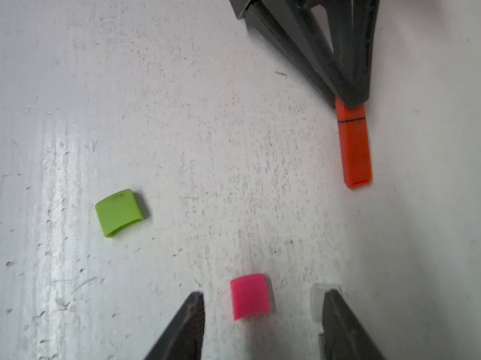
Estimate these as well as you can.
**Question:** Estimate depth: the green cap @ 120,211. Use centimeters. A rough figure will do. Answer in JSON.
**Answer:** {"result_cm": 13}

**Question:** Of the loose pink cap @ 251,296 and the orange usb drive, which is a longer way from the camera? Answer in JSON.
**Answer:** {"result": "orange usb drive"}

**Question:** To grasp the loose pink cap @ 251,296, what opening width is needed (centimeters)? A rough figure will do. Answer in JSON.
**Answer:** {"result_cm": 2}

